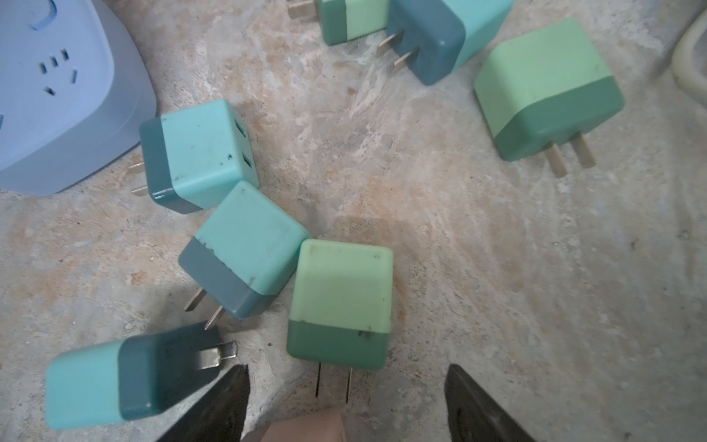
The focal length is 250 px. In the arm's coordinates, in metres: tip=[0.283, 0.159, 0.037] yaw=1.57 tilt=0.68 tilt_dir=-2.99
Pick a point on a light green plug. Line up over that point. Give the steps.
Light green plug: pixel (341, 302)
Where the gripper would land: (344, 360)
Offset right in the picture ≈ 0.001 m
Offset up in the picture ≈ 0.027 m
Picture right, in the arm's axes = (cos(yaw), sin(yaw)) = (cos(1.57), sin(1.57)) = (0.001, 1.000)
Picture up, in the arm's axes = (-sin(yaw), cos(yaw)) = (-1.000, 0.001)
Move = offset right × picture right + offset up × picture up = 0.001 × (0.001, 1.000) + 0.027 × (-1.000, 0.001) = (-0.027, 0.001) m
Target = tip + move = (0.283, 0.159) + (-0.027, 0.001) = (0.256, 0.160) m
Length of the move = √((-0.027)² + 0.001²) = 0.027 m
Lined up before moving (within 0.02 m)? 0.027 ≥ 0.02, so no
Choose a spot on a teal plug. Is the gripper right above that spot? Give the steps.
Teal plug: pixel (126, 378)
Where the gripper would land: (344, 360)
Offset right in the picture ≈ -0.076 m
Offset up in the picture ≈ 0.002 m
Picture right, in the arm's axes = (cos(yaw), sin(yaw)) = (cos(1.57), sin(1.57)) = (0.001, 1.000)
Picture up, in the arm's axes = (-sin(yaw), cos(yaw)) = (-1.000, 0.001)
Move = offset right × picture right + offset up × picture up = -0.076 × (0.001, 1.000) + 0.002 × (-1.000, 0.001) = (-0.002, -0.076) m
Target = tip + move = (0.283, 0.159) + (-0.002, -0.076) = (0.281, 0.083) m
Length of the move = √((-0.002)² + (-0.076)²) = 0.076 m
Lined up (within 0.02 m)? 0.076 ≥ 0.02, so no
